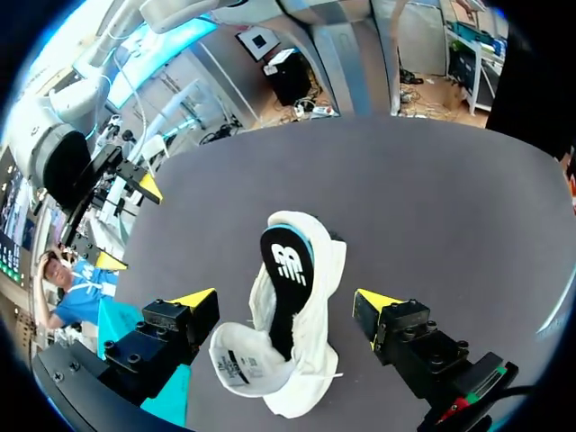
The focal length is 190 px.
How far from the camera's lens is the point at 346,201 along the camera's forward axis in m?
0.31

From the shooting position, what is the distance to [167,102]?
8.785 feet

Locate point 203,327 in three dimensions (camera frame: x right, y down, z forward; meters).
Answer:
(-0.044, 0.057, 0.084)

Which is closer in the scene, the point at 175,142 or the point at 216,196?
the point at 216,196

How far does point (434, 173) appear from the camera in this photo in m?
0.25

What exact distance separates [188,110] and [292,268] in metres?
3.32

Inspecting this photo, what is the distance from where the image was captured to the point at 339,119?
39.5 centimetres

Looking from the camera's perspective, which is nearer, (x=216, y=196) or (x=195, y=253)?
(x=195, y=253)

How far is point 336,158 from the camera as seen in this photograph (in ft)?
1.16

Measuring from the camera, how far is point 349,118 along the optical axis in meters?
0.39

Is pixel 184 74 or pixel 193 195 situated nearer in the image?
pixel 193 195

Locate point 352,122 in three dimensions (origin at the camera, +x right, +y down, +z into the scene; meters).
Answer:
(0.150, -0.223, 0.376)

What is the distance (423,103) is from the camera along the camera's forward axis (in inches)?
45.65

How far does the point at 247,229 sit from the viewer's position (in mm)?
372

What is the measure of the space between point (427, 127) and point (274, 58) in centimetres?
186.5

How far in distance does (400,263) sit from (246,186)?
34.9 centimetres

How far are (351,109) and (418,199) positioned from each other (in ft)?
1.84

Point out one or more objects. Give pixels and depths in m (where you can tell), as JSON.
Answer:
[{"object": "shoe", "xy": [297, 342]}, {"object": "black insole", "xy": [286, 271], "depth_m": 0.214}]
